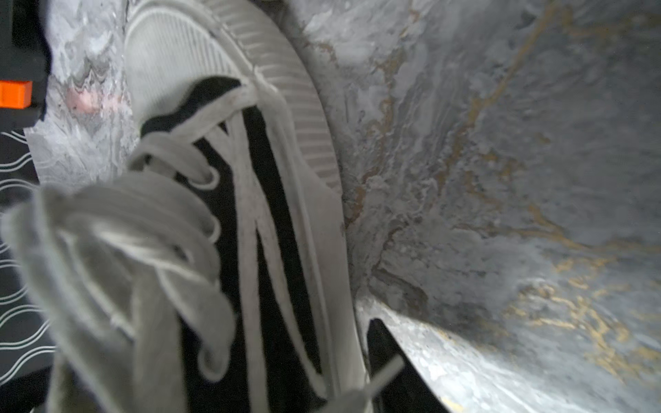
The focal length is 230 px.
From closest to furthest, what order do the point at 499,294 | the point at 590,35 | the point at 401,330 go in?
the point at 590,35 < the point at 499,294 < the point at 401,330

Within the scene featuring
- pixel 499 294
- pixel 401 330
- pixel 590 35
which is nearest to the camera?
pixel 590 35

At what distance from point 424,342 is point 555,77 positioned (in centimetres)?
10.2

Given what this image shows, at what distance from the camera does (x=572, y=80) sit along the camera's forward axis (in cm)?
6.7

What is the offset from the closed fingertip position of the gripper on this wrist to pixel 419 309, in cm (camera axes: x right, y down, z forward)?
(4.3, -0.7, 0.6)

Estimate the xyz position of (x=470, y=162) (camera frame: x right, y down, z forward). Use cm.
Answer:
(5.3, -1.3, 8.2)

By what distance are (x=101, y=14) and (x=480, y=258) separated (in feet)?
0.954

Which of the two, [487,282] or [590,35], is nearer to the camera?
[590,35]

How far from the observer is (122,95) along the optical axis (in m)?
0.185

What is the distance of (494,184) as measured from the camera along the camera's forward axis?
0.263ft

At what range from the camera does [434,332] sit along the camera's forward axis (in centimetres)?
10.0

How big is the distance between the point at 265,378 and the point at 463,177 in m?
0.092

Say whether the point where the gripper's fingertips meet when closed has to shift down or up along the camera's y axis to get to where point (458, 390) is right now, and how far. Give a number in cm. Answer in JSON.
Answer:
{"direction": "down", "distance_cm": 2.6}

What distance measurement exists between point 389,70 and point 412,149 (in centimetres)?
2.9

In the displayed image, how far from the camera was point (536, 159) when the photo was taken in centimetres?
7.4

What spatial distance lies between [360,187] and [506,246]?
0.057 m

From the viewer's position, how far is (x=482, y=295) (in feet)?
0.290

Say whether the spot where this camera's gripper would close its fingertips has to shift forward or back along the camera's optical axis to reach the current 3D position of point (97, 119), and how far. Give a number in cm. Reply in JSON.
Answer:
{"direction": "forward", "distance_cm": 12.2}

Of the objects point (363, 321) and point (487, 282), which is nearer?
point (487, 282)

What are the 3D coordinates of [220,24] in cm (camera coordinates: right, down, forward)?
(-3.5, -5.9, 8.2)

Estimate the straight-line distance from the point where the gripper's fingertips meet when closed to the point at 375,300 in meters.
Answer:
0.031

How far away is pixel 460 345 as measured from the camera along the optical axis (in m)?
0.096

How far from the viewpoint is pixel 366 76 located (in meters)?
0.093

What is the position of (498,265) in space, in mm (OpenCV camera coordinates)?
(65, 22, 84)

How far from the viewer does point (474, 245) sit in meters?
0.087

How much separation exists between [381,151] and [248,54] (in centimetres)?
6.0

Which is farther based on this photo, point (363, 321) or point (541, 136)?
point (363, 321)
